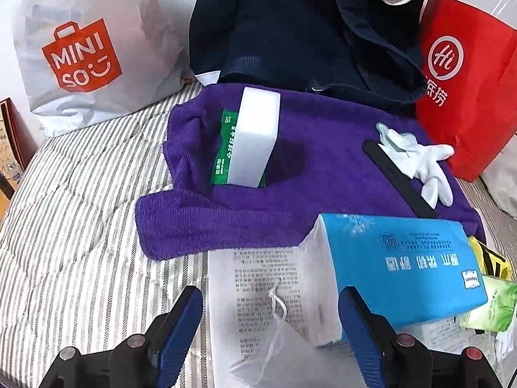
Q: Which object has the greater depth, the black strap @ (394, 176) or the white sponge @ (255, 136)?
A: The black strap is further.
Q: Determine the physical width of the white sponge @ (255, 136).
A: Something like 2.9 cm.
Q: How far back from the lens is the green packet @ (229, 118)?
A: Looks like 29.4 cm.
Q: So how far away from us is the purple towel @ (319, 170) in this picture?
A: About 27.3 cm.
